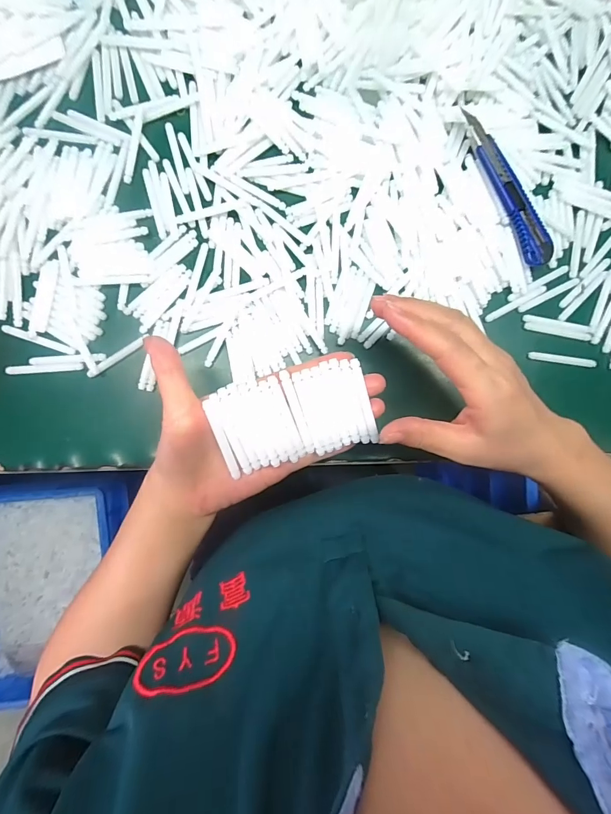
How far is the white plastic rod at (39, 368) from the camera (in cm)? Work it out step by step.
Opposite edges: (4, 371), (84, 366)
Real size across the view ≈ 6.5 cm
Apparent size = sqrt((84 - 4)^2 + (371 - 366)^2) = 80 px
Focal length ≈ 390 px
Depth = focal length * real size / apparent size = 390 * 6.5 / 80 = 31.7 cm
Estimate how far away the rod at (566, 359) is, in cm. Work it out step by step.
Opposite edges: (527, 355), (597, 364)
Real size across the view ≈ 6.2 cm
Apparent size = sqrt((597 - 527)^2 + (364 - 355)^2) = 71 px
Depth = focal length * real size / apparent size = 390 * 6.2 / 71 = 34.1 cm
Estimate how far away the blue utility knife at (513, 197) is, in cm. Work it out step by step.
Opposite edges: (461, 108), (538, 268)
Real size across the view ≈ 14.9 cm
Apparent size = sqrt((538 - 461)^2 + (268 - 108)^2) = 178 px
Depth = focal length * real size / apparent size = 390 * 14.9 / 178 = 32.6 cm
